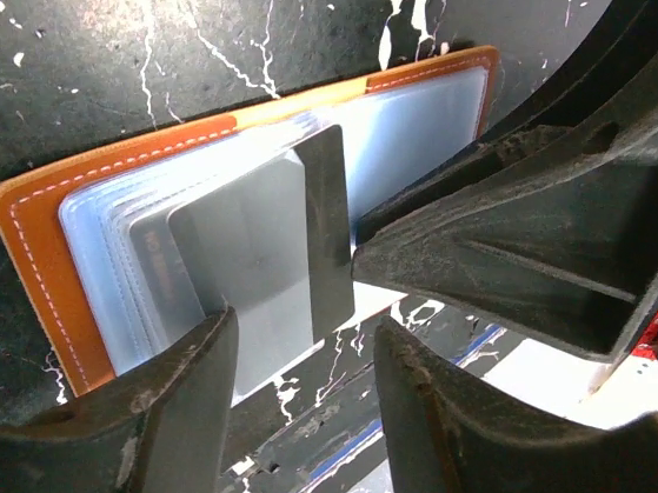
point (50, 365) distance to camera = 13.2 centimetres
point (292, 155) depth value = 14.0 centimetres
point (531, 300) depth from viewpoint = 15.3 centimetres
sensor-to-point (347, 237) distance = 17.2 centimetres
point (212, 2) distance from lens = 11.1 centimetres
